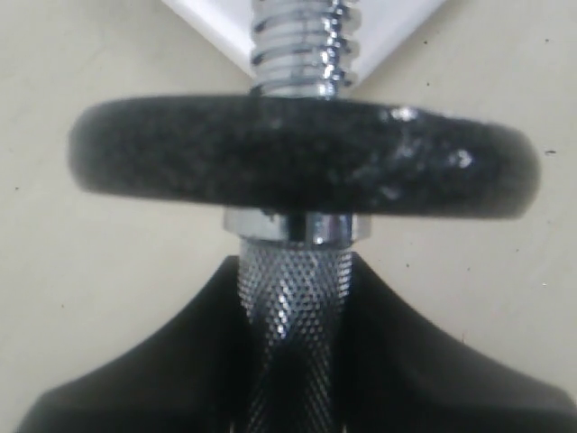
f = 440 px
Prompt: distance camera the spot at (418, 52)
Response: 7.8 in

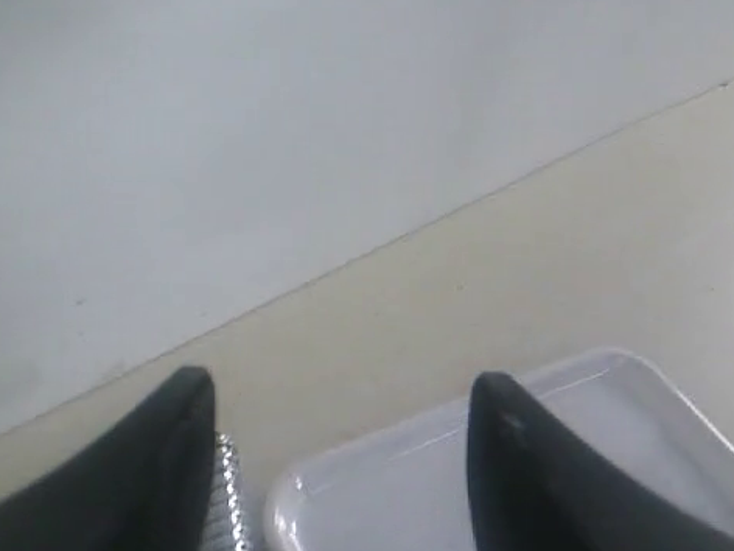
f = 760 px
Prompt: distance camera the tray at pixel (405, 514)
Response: 15.2 in

